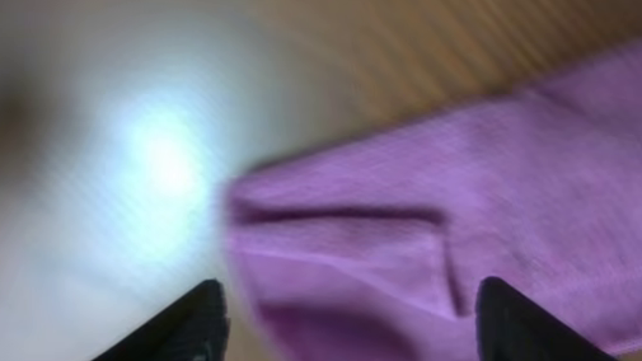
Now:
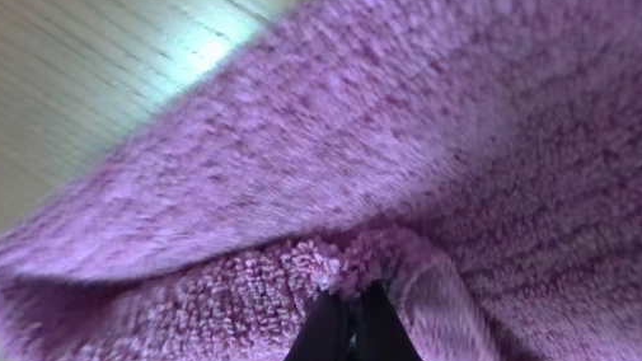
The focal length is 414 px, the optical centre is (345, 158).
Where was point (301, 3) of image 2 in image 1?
[385, 125]
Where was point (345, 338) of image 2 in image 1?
on the gripper
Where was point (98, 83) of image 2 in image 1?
[285, 137]
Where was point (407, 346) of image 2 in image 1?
on the gripper
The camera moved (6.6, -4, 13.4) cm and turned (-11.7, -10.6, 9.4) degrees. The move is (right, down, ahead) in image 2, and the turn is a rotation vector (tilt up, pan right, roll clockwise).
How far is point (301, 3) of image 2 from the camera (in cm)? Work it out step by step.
Same point in image 1: (385, 125)
Lens distortion: small
Corrected for the turn = (385, 125) rotated by (11.7, 10.6, -9.4) degrees = (454, 21)
Parallax in x = 454 - 301 = 153 px
Pixels from centre = 454 - 345 = 109 px
Depth = (focal length × move right - pixels from centre × move ahead) / parallax = (414 × 6.6 - 109 × 13.4) / 153 = (2732.4 - 1460.6) / 153 = 1271.8 / 153 = 8.3 cm
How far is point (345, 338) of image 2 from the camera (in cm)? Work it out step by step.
Same point in image 1: it moves with the camera, so can't triangulate
Depth ≈ 7.6 cm
